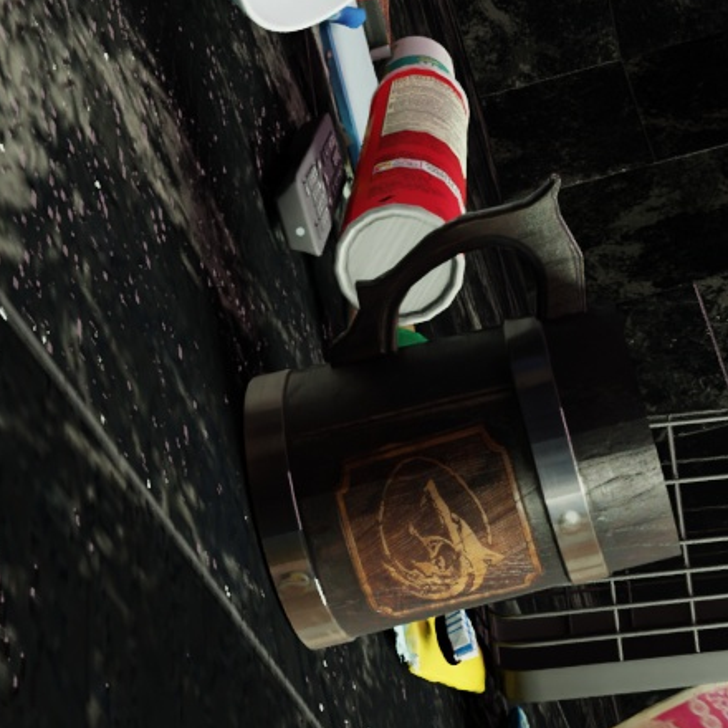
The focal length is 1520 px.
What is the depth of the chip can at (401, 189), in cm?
68.2
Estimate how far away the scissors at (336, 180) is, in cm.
70.7
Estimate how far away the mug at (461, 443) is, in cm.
43.5
